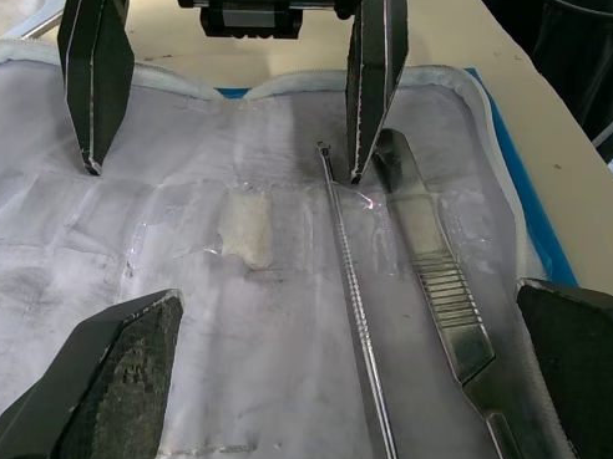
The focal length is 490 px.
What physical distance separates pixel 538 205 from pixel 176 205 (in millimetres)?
94

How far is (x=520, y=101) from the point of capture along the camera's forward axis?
17.1cm

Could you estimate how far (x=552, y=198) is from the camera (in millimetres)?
132

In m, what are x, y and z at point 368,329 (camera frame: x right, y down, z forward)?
(0.013, 0.021, 0.102)

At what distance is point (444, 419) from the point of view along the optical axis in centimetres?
8.7

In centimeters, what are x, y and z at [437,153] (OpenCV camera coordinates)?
(3.8, -2.2, 14.2)

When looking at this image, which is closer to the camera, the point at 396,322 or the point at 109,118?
the point at 396,322

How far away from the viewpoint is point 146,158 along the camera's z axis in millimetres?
144

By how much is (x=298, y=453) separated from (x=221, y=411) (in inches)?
0.65

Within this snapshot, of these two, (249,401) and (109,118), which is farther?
(109,118)

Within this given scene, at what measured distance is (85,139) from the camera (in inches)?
5.29

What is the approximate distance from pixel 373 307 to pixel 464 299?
2.0 cm

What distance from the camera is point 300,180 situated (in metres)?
0.135

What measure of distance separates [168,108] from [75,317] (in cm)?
8.1

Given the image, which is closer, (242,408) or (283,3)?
(242,408)

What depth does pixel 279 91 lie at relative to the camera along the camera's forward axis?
0.527ft

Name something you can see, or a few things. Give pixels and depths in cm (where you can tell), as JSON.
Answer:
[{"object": "ribbed grip", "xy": [441, 274], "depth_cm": 11.0}, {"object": "thin wire-like probe", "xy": [364, 330]}]

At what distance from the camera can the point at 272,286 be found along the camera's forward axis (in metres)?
0.110
